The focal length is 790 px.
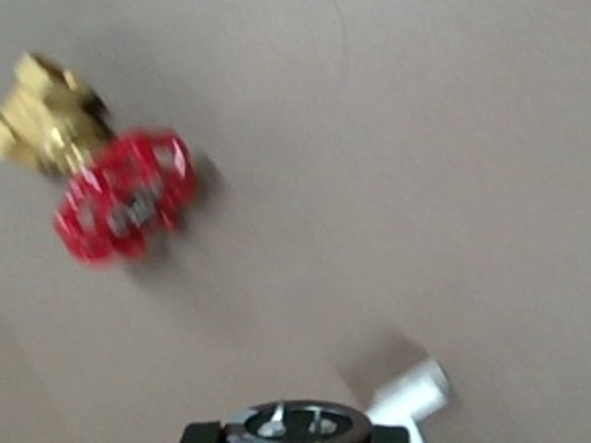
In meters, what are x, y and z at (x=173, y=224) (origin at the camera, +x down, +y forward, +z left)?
(0.001, 0.288, 0.044)

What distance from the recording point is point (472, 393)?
0.275 meters

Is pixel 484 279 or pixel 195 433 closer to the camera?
pixel 195 433

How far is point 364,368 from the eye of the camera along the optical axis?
0.925 ft

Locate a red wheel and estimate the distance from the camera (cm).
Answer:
[96,177], 24.5 cm

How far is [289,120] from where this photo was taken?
11.00 inches

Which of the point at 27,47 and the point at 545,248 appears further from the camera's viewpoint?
the point at 27,47

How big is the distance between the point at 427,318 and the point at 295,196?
0.208ft

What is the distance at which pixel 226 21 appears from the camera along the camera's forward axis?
281 millimetres

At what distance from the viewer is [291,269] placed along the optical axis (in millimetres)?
284

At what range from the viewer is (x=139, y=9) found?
0.940 feet

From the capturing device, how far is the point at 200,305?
29.2 cm

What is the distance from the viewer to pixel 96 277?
0.980ft

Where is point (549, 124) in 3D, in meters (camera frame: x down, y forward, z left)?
(-0.033, 0.262, -0.086)

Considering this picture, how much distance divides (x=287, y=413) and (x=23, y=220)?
0.587 feet

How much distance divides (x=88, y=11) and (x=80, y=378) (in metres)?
0.137

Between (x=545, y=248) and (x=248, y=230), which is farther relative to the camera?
(x=248, y=230)

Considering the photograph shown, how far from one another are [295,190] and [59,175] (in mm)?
89
